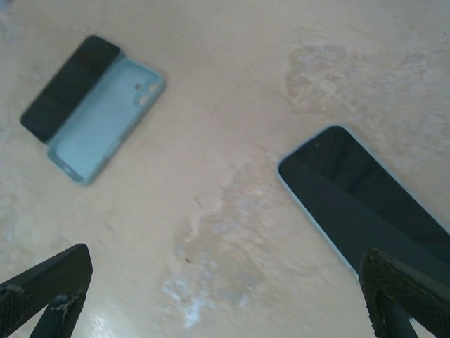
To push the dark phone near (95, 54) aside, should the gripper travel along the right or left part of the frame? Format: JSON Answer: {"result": "left"}
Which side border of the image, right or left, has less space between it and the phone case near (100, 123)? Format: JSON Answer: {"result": "left"}
